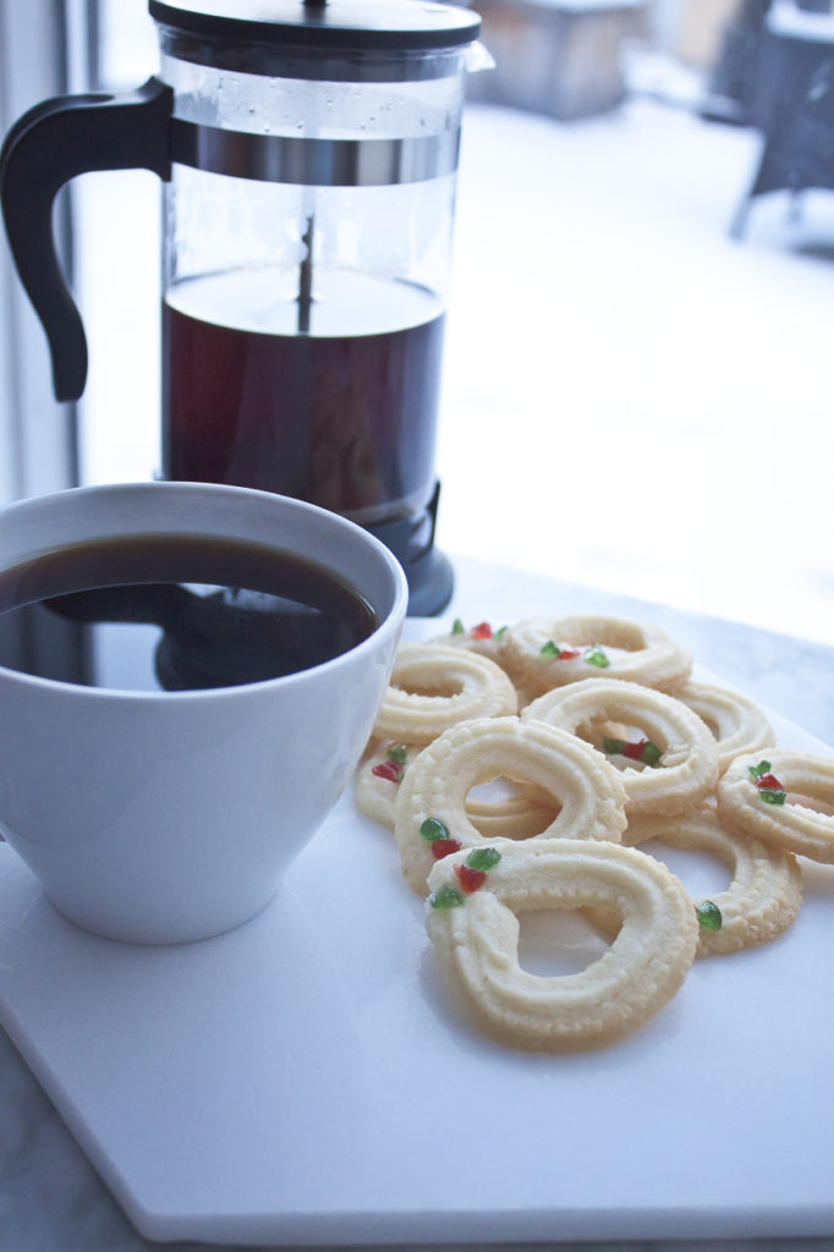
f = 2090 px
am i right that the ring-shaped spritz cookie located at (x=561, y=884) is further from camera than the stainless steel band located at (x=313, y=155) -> no
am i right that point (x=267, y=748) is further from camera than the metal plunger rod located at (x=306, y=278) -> no
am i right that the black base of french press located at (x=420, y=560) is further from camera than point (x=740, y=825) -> yes
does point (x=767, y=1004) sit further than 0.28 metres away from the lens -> yes
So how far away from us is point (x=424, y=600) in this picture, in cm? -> Roughly 70.1 centimetres.
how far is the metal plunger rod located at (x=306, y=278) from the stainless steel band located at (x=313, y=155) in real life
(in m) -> Just about 0.054 metres.
